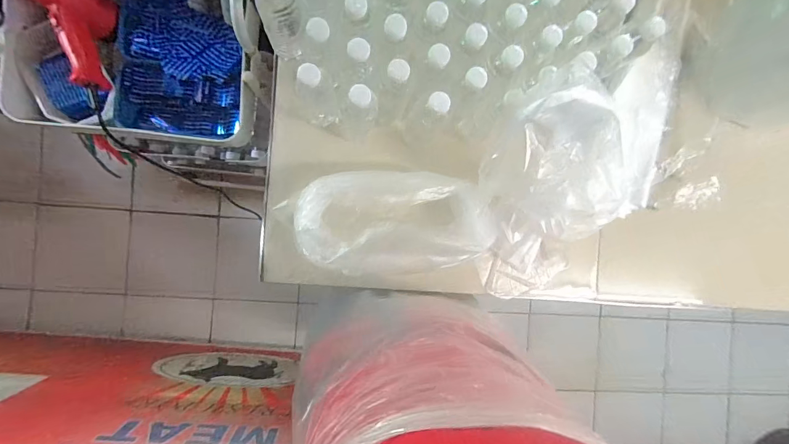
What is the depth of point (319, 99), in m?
0.515
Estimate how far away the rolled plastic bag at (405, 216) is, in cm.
59.7
